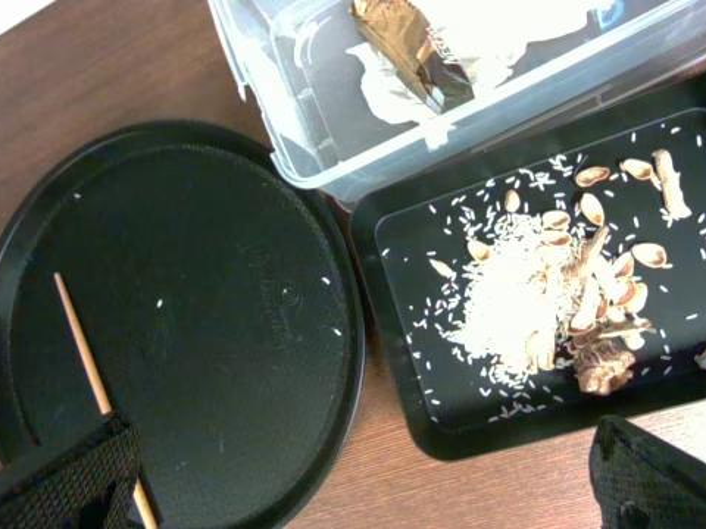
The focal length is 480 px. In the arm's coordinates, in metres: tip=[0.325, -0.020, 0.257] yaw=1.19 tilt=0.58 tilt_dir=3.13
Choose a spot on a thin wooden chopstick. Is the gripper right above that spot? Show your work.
Thin wooden chopstick: pixel (61, 285)
Where the gripper would land: (446, 351)
Gap right in the picture: about -0.345 m
Gap up in the picture: about 0.049 m
Picture right, in the arm's axes = (cos(yaw), sin(yaw)) = (cos(1.19), sin(1.19)) = (0.372, 0.928)
Picture up, in the arm's axes = (-sin(yaw), cos(yaw)) = (-0.928, 0.372)
Move = gap right * picture right + gap up * picture up = -0.345 * (0.372, 0.928) + 0.049 * (-0.928, 0.372) = (-0.174, -0.302) m
New position = tip + move = (0.325, -0.020) + (-0.174, -0.302) = (0.151, -0.322) m
Length of the move = sqrt((-0.174)^2 + (-0.302)^2) = 0.349 m
Lined up (within 0.02 m)? 0.349 >= 0.02, so no
